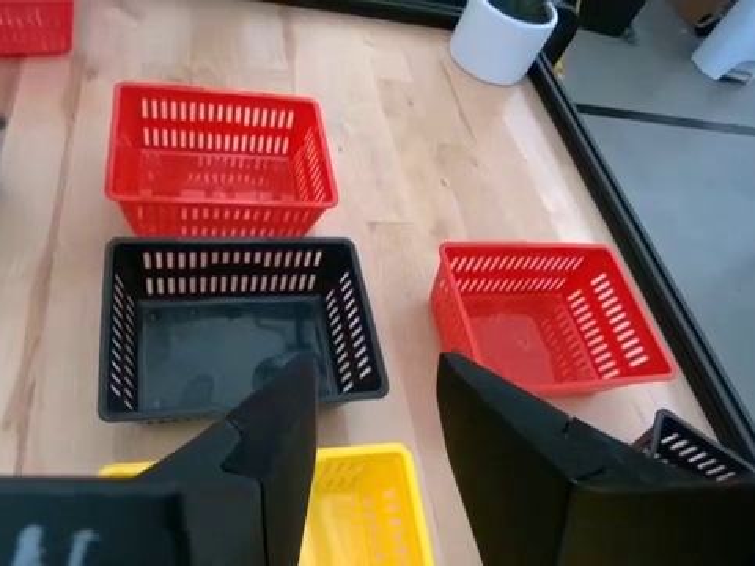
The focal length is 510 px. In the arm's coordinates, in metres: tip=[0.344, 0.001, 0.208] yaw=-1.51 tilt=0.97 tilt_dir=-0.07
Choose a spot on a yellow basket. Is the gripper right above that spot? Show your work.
Yellow basket: pixel (365, 525)
Spot straight below the gripper: (275, 530)
Offset right in the image ≈ 0.050 m
Offset up in the image ≈ 0.002 m
Image right, in the arm's axes = (cos(yaw), sin(yaw)) = (cos(-1.51), sin(-1.51)) = (0.061, -0.998)
Image up, in the arm's axes = (-sin(yaw), cos(yaw)) = (0.998, 0.061)
Move = offset right × image right + offset up × image up = 0.050 × (0.061, -0.998) + 0.002 × (0.998, 0.061) = (0.005, -0.050) m
Target = tip + move = (0.344, 0.001) + (0.005, -0.050) = (0.349, -0.049) m
Length of the move = √(0.005² + (-0.050)²) = 0.050 m
Lined up (within 0.02 m)? 0.050 ≥ 0.02, so no
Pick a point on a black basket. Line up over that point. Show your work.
Black basket: pixel (219, 305)
Spot straight below the gripper: (275, 530)
Offset right in the image ≈ -0.047 m
Offset up in the image ≈ 0.137 m
Image right, in the arm's axes = (cos(yaw), sin(yaw)) = (cos(-1.51), sin(-1.51)) = (0.061, -0.998)
Image up, in the arm's axes = (-sin(yaw), cos(yaw)) = (0.998, 0.061)
Move = offset right × image right + offset up × image up = -0.047 × (0.061, -0.998) + 0.137 × (0.998, 0.061) = (0.134, 0.055) m
Target = tip + move = (0.344, 0.001) + (0.134, 0.055) = (0.478, 0.056) m
Length of the move = √(0.134² + 0.055²) = 0.145 m
Already lined up (within 0.02 m)? 0.145 ≥ 0.02, so no
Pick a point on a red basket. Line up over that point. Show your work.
Red basket: pixel (219, 154)
Spot straight below the gripper: (275, 530)
Offset right in the image ≈ -0.065 m
Offset up in the image ≈ 0.278 m
Image right, in the arm's axes = (cos(yaw), sin(yaw)) = (cos(-1.51), sin(-1.51)) = (0.061, -0.998)
Image up, in the arm's axes = (-sin(yaw), cos(yaw)) = (0.998, 0.061)
Move = offset right × image right + offset up × image up = -0.065 × (0.061, -0.998) + 0.278 × (0.998, 0.061) = (0.273, 0.082) m
Target = tip + move = (0.344, 0.001) + (0.273, 0.082) = (0.617, 0.083) m
Length of the move = √(0.273² + 0.082²) = 0.285 m
Already lined up (within 0.02 m)? 0.285 ≥ 0.02, so no
